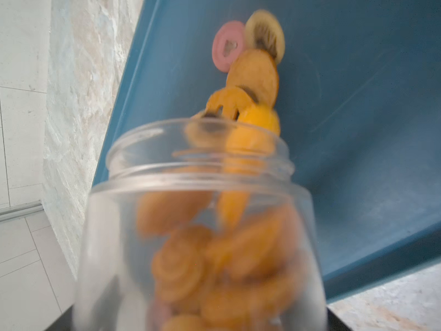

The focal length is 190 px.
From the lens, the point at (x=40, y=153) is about 418 millimetres away.
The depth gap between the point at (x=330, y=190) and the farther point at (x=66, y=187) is 239 millimetres.
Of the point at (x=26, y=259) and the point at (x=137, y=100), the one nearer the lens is the point at (x=137, y=100).
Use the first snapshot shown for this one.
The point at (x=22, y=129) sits 415 millimetres from the camera.
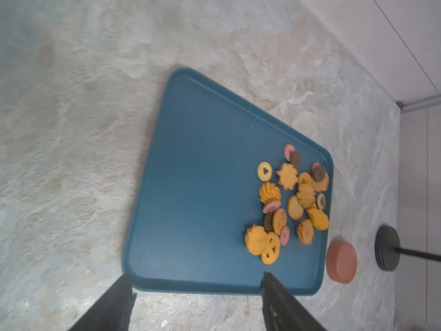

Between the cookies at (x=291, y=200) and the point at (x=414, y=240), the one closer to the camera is the cookies at (x=291, y=200).
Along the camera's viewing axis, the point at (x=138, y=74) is 216 millimetres out.
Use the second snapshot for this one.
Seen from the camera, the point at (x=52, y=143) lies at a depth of 164 millimetres.
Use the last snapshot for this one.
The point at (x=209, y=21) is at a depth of 279 millimetres.
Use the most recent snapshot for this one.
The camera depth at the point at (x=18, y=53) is 155 millimetres.
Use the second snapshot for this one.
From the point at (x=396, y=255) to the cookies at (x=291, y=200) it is 452 millimetres.
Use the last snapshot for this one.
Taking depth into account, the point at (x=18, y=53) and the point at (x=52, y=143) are 83 millimetres apart.
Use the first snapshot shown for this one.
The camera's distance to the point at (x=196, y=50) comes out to 152 millimetres.
